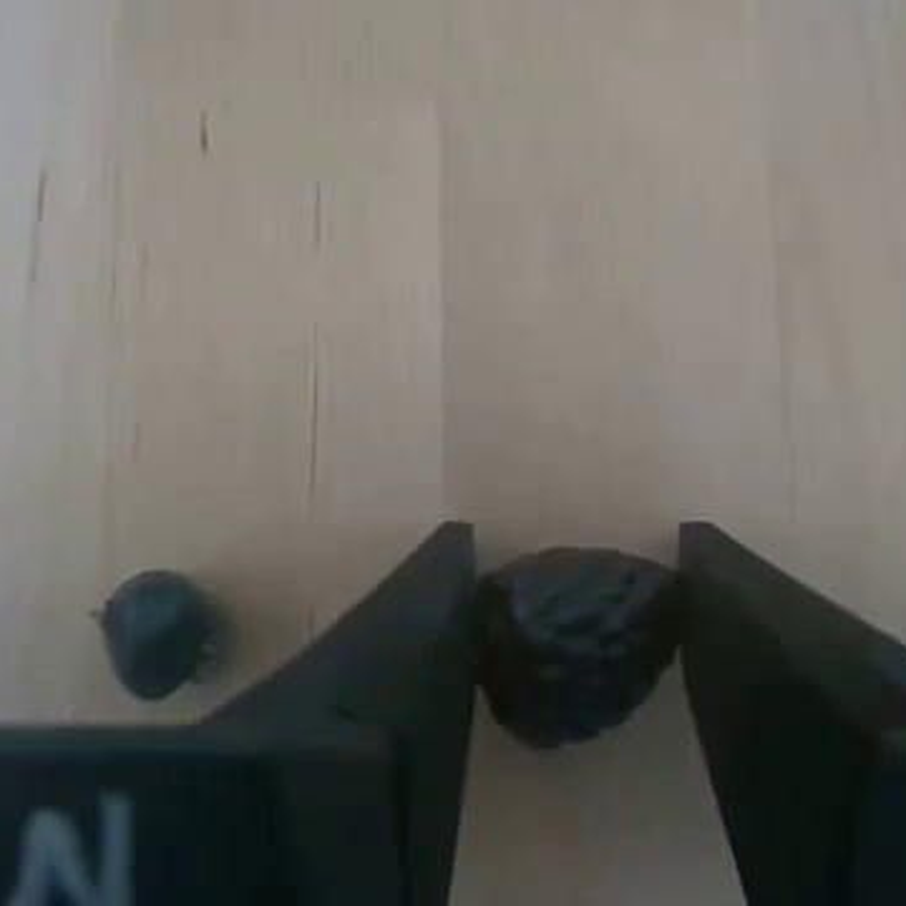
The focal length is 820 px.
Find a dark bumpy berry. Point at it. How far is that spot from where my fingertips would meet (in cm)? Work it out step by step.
Where the fingertips would meet: pixel (575, 587), depth ≈ 10.9 cm
Dark bumpy berry: pixel (572, 648), depth ≈ 8.8 cm
Forward = object depth - fingertip depth = 8.8 - 10.9 = -2.1 cm
Right of the fingertips ≈ -0.2 cm
Down from the fingertips ≈ 0.3 cm
Total distance = sqrt(forward^2 + right^2 + down^2) = sqrt((-2.1)^2 + (-0.2)^2 + 0.3^2) = 2.1 cm
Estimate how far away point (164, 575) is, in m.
0.096
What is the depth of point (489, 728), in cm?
9.8
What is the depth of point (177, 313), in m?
0.097
